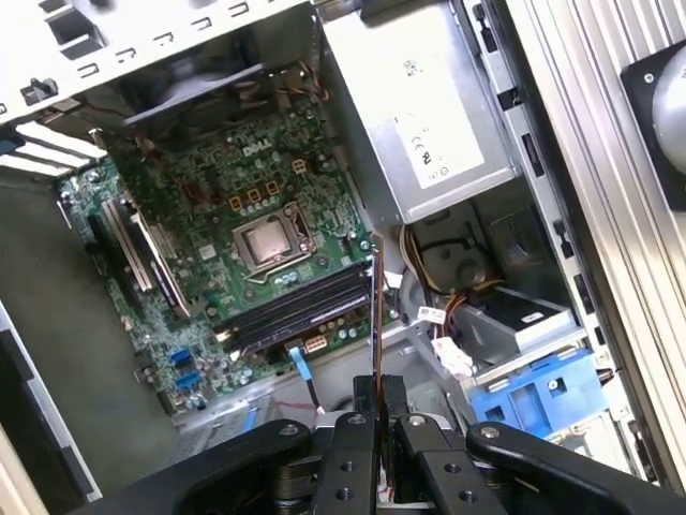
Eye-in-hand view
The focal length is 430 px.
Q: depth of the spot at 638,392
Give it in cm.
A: About 26.4 cm
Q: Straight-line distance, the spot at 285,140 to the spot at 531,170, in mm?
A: About 224 mm
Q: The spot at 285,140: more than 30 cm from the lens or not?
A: Yes
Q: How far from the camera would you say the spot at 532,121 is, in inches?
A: About 9.9 in
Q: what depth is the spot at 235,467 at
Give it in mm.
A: About 94 mm
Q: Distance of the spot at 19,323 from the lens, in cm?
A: About 27.7 cm
